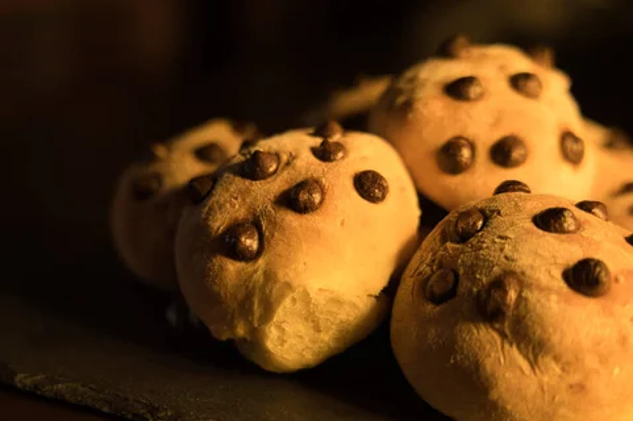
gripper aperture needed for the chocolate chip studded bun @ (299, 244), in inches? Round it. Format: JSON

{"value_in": 3}

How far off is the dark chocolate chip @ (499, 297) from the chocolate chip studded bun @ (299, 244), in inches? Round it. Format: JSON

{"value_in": 2}

